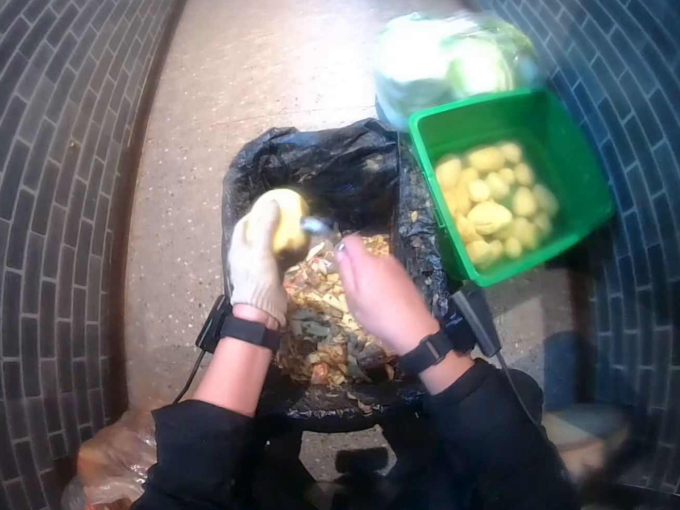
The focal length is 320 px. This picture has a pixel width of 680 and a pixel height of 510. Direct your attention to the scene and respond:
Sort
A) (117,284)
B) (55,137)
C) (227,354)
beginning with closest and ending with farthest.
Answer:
(227,354) < (55,137) < (117,284)

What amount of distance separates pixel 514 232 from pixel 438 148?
0.990 ft

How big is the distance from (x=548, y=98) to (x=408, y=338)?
0.83m

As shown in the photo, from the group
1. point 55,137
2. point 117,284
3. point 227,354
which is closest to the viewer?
point 227,354

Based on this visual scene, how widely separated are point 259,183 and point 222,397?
0.43m

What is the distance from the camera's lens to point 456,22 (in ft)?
2.16

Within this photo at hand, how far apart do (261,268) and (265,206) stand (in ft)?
0.22

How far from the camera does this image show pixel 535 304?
81.3cm

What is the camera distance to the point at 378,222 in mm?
839

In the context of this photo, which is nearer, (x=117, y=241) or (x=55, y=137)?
(x=55, y=137)

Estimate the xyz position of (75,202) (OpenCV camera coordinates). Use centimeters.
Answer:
(-68.8, -13.2, 61.9)

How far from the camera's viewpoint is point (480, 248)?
0.74 metres

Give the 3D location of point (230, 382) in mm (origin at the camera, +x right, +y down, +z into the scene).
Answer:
(-107, 131, 292)

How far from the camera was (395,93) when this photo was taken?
769mm

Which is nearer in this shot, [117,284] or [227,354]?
[227,354]

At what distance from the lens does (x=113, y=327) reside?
0.75m

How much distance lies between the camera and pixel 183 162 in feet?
3.10

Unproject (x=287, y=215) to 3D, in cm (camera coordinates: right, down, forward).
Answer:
(-5.6, -4.2, 34.1)

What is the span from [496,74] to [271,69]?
795 millimetres

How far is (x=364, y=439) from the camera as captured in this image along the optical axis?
76.4 centimetres

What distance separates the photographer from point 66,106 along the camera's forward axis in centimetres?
53.7

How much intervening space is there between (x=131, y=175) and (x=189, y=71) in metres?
0.51
